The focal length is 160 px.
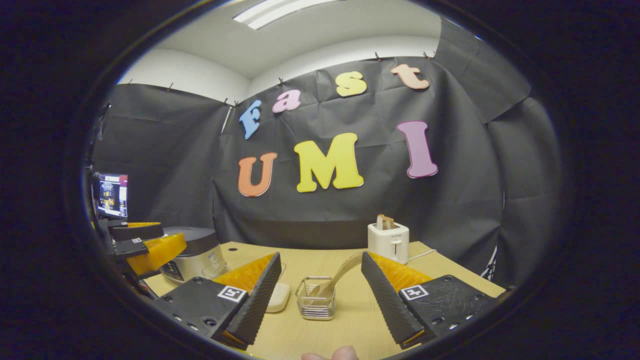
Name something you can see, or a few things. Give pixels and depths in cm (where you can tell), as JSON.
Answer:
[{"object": "wooden spoon", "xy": [337, 277], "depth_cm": 26.8}, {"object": "wire chopstick holder", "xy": [315, 305]}]

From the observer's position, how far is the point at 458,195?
0.569 m

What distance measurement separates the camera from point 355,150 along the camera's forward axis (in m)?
0.759

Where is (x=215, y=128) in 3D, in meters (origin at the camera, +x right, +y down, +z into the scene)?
(-0.963, -0.709, 1.199)

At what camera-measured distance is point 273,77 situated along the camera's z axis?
1.826m

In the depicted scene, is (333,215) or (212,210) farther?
(212,210)

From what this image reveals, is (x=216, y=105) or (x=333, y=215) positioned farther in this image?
(x=216, y=105)

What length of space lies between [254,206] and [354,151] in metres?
0.697

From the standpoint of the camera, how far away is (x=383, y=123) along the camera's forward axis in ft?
2.344

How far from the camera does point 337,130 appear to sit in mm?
816

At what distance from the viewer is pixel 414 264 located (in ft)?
1.548

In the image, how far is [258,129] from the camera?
108.9cm

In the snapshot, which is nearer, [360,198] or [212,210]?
[360,198]

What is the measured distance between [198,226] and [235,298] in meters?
1.311

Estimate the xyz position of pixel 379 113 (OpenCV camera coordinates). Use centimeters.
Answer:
(32.3, -48.9, 72.9)

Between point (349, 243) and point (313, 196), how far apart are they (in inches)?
12.61

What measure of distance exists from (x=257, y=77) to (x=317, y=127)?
97.05 inches

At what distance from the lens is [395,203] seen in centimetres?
68.5
